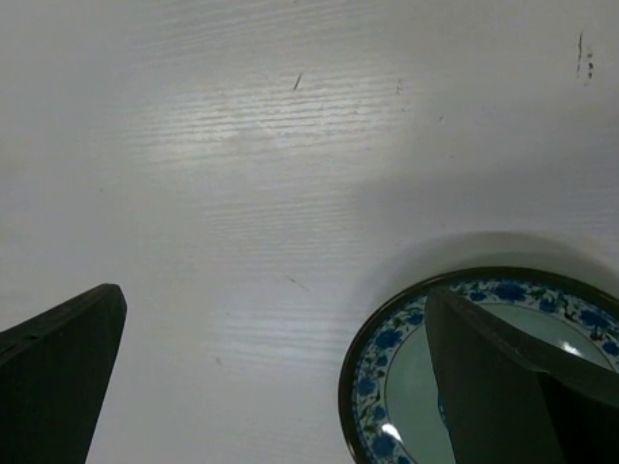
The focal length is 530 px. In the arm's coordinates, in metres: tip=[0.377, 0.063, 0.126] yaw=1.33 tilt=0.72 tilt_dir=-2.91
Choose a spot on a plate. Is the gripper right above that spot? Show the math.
Plate: pixel (393, 422)
Spot straight below the gripper: (369, 218)
Offset right in the picture ~ 0.016 m
Offset up in the picture ~ -0.104 m
Picture right, in the arm's axes = (cos(yaw), sin(yaw)) = (cos(1.33), sin(1.33)) = (0.238, 0.971)
Picture up, in the arm's axes = (-sin(yaw), cos(yaw)) = (-0.971, 0.238)
Move = offset right * picture right + offset up * picture up = 0.016 * (0.238, 0.971) + (-0.104) * (-0.971, 0.238) = (0.105, -0.009) m
Target = tip + move = (0.377, 0.063) + (0.105, -0.009) = (0.482, 0.054) m
Length of the move = sqrt(0.105**2 + (-0.009)**2) = 0.105 m
Lined up (within 0.02 m)? 0.105 >= 0.02, so no
